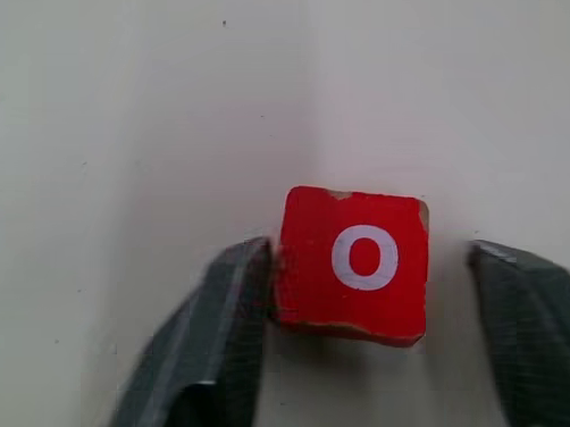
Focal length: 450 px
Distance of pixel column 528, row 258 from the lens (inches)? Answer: 3.3 in.
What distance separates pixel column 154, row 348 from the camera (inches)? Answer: 2.6 in.
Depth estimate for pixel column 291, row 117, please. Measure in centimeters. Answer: 11.7 cm.
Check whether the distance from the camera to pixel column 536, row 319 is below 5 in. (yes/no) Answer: Yes.
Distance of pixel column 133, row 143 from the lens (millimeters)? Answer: 115 mm.
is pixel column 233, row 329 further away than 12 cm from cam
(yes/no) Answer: No.
